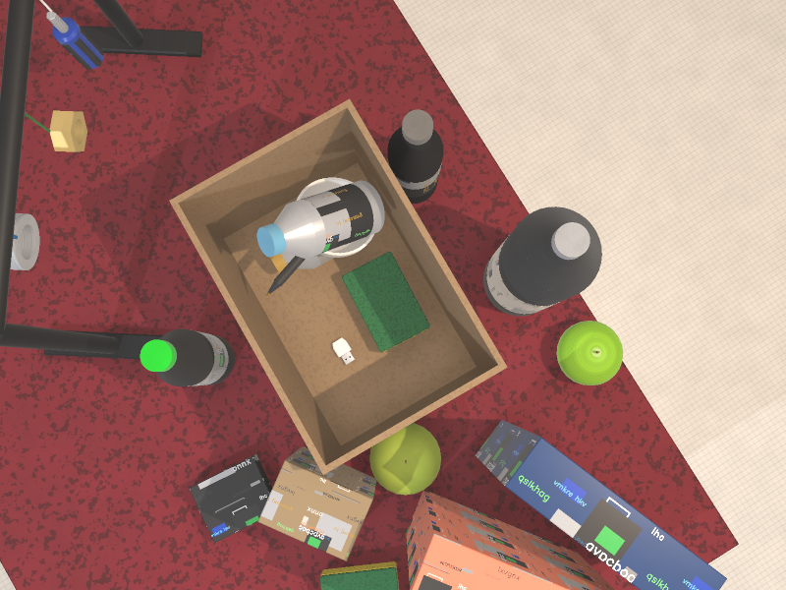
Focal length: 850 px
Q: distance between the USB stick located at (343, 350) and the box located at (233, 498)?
approximately 21.2 centimeters

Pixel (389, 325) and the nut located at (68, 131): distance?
approximately 40.5 centimeters

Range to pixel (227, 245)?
approximately 103.6 centimeters

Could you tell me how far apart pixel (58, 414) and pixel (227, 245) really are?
approximately 28.5 centimeters

